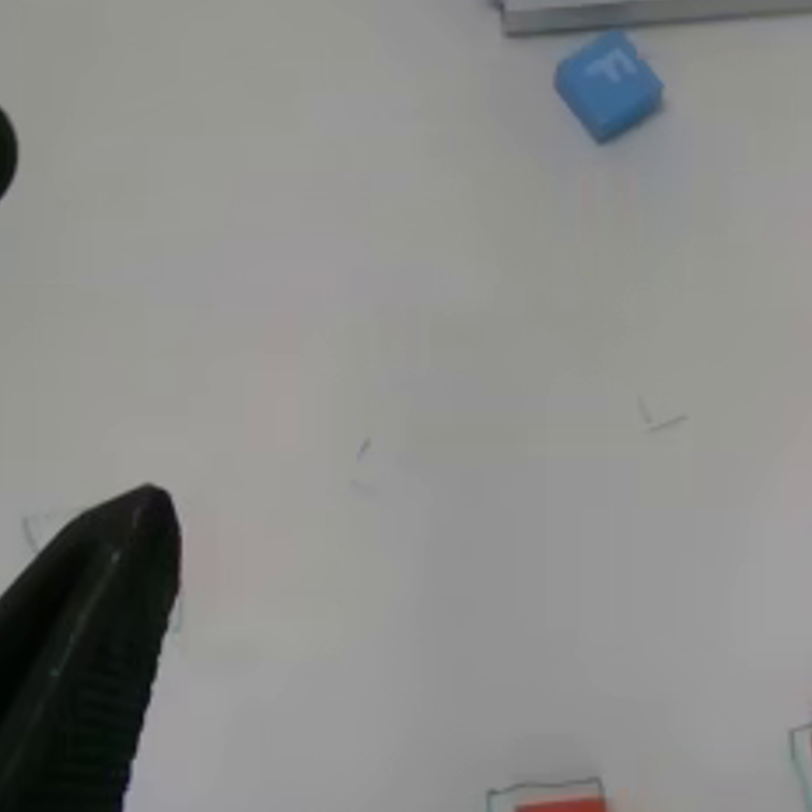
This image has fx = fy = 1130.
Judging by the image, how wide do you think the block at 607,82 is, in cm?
3.2cm.
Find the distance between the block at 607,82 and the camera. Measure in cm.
42.0cm.
